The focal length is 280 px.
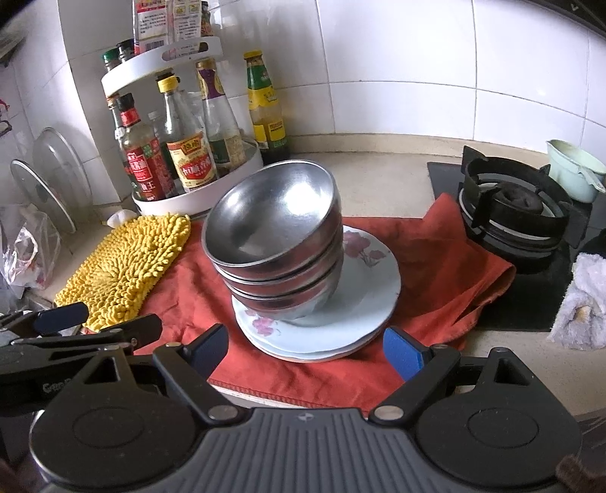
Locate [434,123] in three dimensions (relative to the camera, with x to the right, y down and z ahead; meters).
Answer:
(0.288, -0.307, 0.523)

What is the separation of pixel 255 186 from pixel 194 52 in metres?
0.326

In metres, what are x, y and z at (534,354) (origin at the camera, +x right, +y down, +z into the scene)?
(0.237, 0.095, 0.206)

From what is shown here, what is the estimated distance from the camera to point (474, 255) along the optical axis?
0.926 ft

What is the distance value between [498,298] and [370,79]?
496 mm

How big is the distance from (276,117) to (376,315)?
0.487 m

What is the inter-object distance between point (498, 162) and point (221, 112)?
0.498 metres

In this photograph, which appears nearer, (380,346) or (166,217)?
(380,346)

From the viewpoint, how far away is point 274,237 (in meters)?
0.238

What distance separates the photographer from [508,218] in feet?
0.999

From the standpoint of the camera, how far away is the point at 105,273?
0.404 m

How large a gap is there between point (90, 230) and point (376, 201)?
0.679 m

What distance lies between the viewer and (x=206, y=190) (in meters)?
0.465

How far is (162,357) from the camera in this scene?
8.1 cm

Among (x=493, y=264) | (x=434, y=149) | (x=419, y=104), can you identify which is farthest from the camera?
(x=434, y=149)

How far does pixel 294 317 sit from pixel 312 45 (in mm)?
559

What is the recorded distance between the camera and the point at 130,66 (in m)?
0.304

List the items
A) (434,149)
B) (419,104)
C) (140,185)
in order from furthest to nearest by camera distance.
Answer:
(434,149)
(419,104)
(140,185)

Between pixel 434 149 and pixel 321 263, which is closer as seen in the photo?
pixel 321 263

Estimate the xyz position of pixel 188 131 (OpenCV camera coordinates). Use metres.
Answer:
(-0.186, -0.211, 0.395)

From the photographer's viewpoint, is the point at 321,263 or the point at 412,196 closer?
the point at 321,263

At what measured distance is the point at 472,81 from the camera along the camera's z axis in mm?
427

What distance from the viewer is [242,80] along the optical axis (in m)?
0.563
